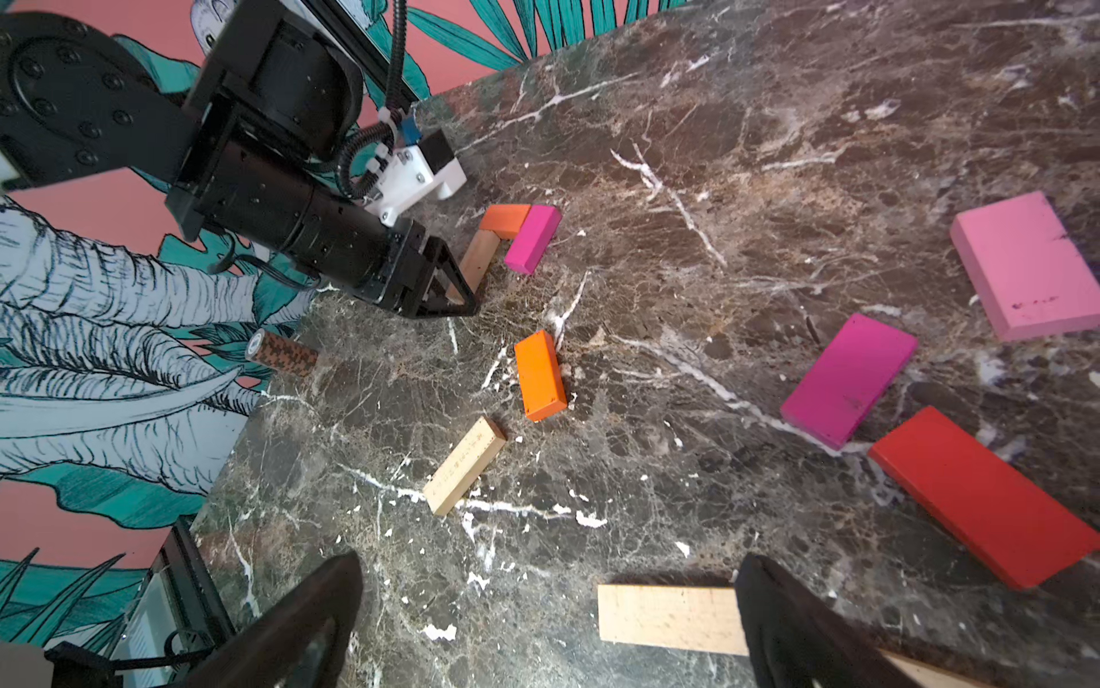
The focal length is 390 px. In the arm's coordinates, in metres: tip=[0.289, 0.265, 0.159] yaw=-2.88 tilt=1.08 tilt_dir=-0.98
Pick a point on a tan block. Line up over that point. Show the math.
Tan block: at (666, 620)
Going straight down, the gripper lands at: (683, 584)
Offset right in the picture: about -0.011 m
Offset up in the picture: about -0.015 m
Picture right, in the arm's axes = (cos(yaw), sin(yaw)) = (cos(-2.88), sin(-2.88)) = (-0.966, -0.259)
Picture up, in the arm's axes = (-sin(yaw), cos(yaw)) = (0.259, -0.966)
Move = offset right * picture right + offset up * picture up = -0.011 * (-0.966, -0.259) + (-0.015) * (0.259, -0.966) = (0.007, 0.017) m
Target = tip + move = (0.289, 0.265) + (0.007, 0.017) = (0.296, 0.282) m
Length of the move = sqrt(0.007^2 + 0.017^2) = 0.018 m
Lined up before the move (within 0.02 m)? 0.018 < 0.02, so yes
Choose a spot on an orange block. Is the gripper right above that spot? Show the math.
Orange block: at (539, 376)
Going straight down, the gripper lands at: (683, 584)
Offset right in the picture: about -0.084 m
Offset up in the picture: about 0.127 m
Picture right, in the arm's axes = (cos(yaw), sin(yaw)) = (cos(-2.88), sin(-2.88)) = (-0.966, -0.259)
Picture up, in the arm's axes = (-sin(yaw), cos(yaw)) = (0.259, -0.966)
Move = offset right * picture right + offset up * picture up = -0.084 * (-0.966, -0.259) + 0.127 * (0.259, -0.966) = (0.114, -0.101) m
Target = tip + move = (0.289, 0.265) + (0.114, -0.101) = (0.403, 0.164) m
Length of the move = sqrt(0.114^2 + (-0.101)^2) = 0.152 m
Lined up (within 0.02 m)? 0.152 >= 0.02, so no
